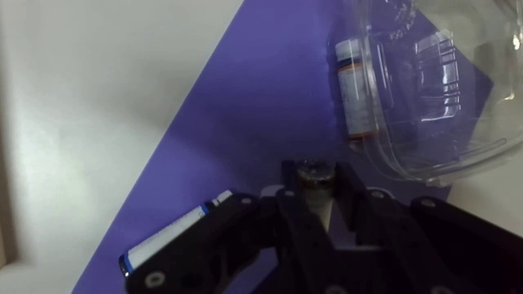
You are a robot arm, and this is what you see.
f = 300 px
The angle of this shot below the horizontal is 69°.
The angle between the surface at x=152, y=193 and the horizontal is 0°.
